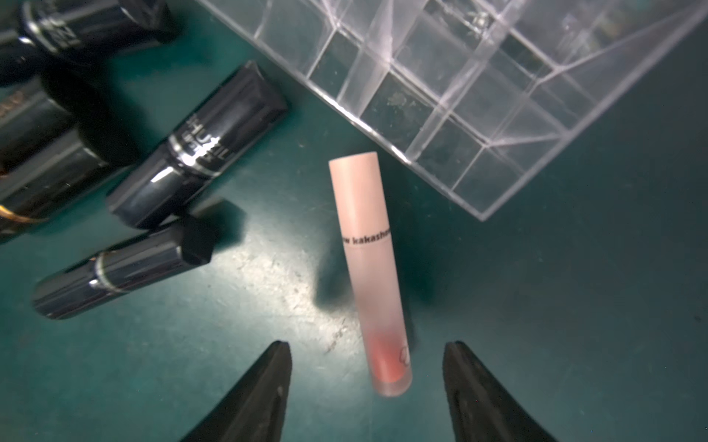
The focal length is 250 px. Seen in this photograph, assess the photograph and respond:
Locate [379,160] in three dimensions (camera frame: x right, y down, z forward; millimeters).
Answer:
(8, -22, 105)

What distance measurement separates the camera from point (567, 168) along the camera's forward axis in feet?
0.324

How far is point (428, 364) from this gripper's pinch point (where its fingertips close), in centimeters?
4.2

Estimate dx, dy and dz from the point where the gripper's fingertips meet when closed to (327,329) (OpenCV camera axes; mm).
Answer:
(-17, 1, 25)

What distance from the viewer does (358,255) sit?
8.7 cm

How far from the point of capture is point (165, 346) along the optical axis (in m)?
0.129

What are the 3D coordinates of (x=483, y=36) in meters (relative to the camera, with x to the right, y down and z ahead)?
(0.046, -0.063, 0.093)

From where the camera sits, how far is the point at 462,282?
110 millimetres

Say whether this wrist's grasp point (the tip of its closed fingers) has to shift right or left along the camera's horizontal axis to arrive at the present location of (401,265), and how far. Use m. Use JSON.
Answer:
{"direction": "right", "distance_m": 0.017}

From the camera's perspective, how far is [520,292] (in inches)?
4.29

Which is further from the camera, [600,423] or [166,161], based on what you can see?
[600,423]

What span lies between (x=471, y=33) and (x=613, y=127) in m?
0.064

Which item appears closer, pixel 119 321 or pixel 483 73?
pixel 483 73

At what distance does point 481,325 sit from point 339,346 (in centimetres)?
6.7

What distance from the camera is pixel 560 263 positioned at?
105 mm

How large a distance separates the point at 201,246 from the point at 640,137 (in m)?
0.176

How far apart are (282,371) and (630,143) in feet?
0.503

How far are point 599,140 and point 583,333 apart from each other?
0.077 metres

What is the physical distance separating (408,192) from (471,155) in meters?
0.029

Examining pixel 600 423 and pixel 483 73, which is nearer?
pixel 483 73

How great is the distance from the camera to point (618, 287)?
105mm

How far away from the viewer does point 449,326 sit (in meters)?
0.114

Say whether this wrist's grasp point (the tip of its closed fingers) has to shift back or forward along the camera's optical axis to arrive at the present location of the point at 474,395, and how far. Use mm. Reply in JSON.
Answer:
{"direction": "back", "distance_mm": 22}

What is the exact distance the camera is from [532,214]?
10.3cm

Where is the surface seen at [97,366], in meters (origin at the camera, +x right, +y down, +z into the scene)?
(-0.143, 0.076, 0.134)
